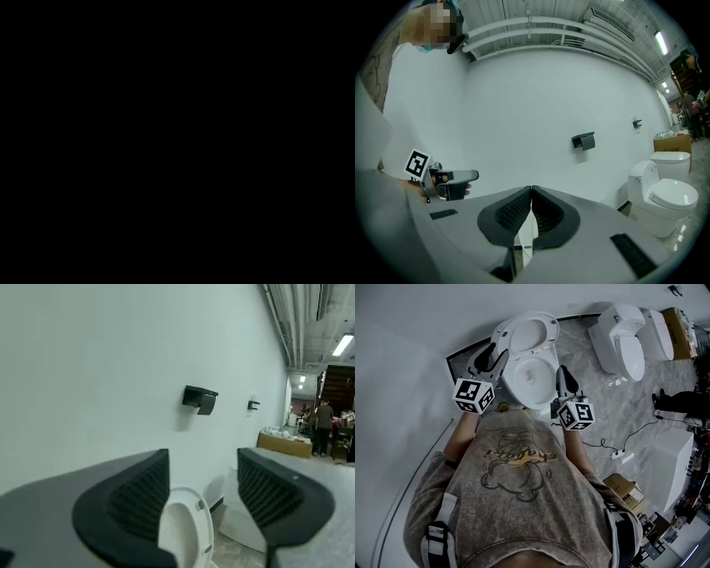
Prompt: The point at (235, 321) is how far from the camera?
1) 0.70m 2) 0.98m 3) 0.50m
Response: 2

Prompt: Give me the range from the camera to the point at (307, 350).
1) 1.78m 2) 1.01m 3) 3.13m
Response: 3

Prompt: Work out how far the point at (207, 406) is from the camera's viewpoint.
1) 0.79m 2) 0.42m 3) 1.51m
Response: 1

